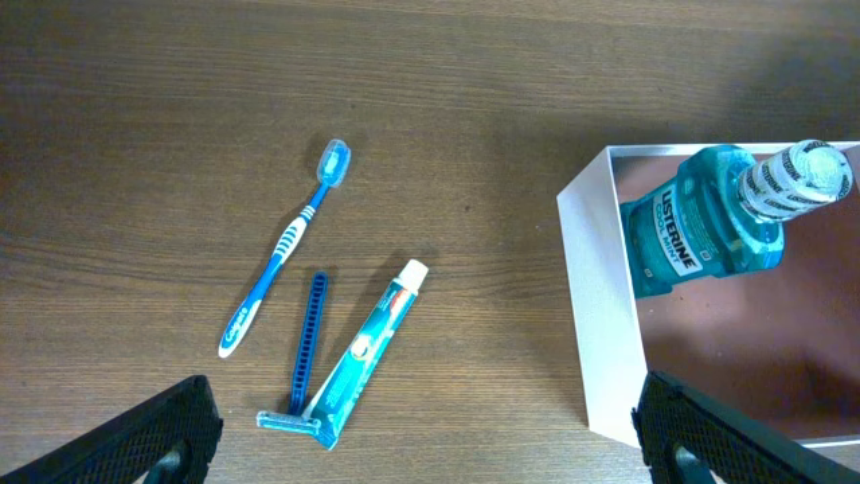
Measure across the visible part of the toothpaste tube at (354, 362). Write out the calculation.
Physical size ≈ 14.1 cm
Endpoints: (314, 437), (411, 260)
Size in pixels = √((411 - 314)² + (437 - 260)²) = 202 px
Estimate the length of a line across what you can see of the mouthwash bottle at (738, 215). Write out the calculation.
Physical size ≈ 7.1 cm
Endpoints: (722, 145), (752, 271)
Size in pixels = √((752 - 722)² + (271 - 145)²) = 130 px
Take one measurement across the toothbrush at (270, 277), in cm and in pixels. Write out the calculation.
Physical size ≈ 18.4 cm
Endpoints: (226, 357), (345, 144)
Size in pixels = √((345 - 226)² + (357 - 144)²) = 244 px
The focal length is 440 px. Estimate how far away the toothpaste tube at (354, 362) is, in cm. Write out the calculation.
Distance from the camera = focal length × physical size / size in pixels = 440 × 14.1 / 202 = 30.7 cm
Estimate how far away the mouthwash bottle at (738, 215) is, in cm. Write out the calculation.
Distance from the camera = focal length × physical size / size in pixels = 440 × 7.1 / 130 = 24.0 cm
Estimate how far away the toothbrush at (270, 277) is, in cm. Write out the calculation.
Distance from the camera = focal length × physical size / size in pixels = 440 × 18.4 / 244 = 33.2 cm
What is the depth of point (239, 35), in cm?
39.8
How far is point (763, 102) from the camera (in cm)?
42.2
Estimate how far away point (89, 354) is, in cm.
31.5
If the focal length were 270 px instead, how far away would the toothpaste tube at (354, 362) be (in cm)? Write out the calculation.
Distance from the camera = focal length × physical size / size in pixels = 270 × 14.1 / 202 = 18.8 cm
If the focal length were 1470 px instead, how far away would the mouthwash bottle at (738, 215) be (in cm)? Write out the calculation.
Distance from the camera = focal length × physical size / size in pixels = 1470 × 7.1 / 130 = 80.3 cm
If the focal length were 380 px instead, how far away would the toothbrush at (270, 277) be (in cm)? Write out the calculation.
Distance from the camera = focal length × physical size / size in pixels = 380 × 18.4 / 244 = 28.7 cm
